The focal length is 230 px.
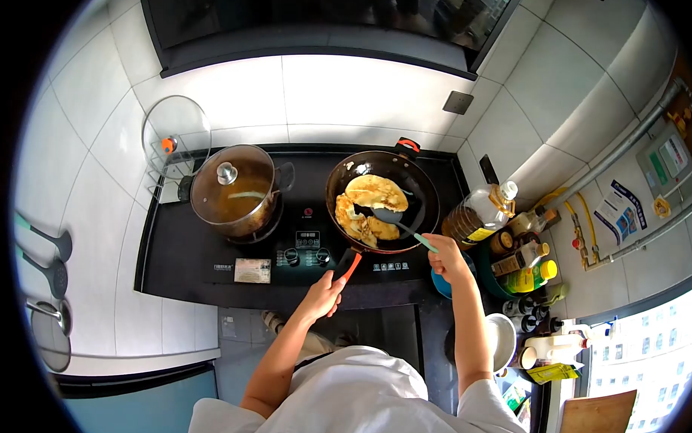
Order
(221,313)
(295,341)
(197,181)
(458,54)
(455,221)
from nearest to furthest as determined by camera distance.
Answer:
(295,341) → (458,54) → (197,181) → (455,221) → (221,313)

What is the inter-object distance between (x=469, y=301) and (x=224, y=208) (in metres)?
0.638

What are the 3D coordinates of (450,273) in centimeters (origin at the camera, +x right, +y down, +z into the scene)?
(20.1, 11.1, 40.6)

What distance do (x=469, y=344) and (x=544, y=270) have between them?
14.88 inches

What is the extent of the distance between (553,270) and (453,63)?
25.41 inches

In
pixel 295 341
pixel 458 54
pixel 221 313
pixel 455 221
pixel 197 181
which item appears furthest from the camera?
pixel 221 313

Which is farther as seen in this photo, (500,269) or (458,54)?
(500,269)

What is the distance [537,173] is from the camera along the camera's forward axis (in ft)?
1.841

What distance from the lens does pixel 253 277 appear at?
0.660 m

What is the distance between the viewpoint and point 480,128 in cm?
74.0

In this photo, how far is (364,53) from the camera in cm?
44.9

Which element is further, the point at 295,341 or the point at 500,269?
the point at 500,269

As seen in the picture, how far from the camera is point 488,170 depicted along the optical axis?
70.6 centimetres

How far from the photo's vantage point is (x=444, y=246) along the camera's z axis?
1.388 ft

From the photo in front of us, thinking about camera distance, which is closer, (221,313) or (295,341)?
(295,341)

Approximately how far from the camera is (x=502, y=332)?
1.887 ft

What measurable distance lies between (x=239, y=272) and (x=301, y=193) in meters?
0.375

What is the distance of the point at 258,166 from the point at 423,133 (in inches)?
24.32

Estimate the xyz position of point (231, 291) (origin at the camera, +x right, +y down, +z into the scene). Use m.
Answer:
(-0.374, 0.236, 0.654)

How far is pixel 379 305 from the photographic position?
66.9 centimetres

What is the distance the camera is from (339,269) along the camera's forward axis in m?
0.496

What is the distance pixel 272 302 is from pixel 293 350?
31.9cm

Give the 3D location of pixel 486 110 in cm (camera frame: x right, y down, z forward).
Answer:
(51.7, -40.8, 68.4)
